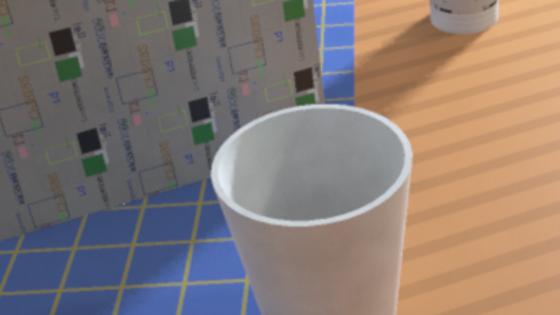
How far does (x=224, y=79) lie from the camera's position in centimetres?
56.0

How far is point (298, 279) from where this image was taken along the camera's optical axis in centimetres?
42.4

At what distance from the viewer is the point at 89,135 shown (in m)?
0.551

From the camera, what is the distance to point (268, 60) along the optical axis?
562 millimetres

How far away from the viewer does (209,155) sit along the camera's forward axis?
0.583m

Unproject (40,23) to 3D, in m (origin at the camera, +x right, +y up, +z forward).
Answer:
(-0.118, 0.066, 0.508)

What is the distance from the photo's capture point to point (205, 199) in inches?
22.72

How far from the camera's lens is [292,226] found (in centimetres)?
40.1

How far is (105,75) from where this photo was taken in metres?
0.535

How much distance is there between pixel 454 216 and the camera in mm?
540
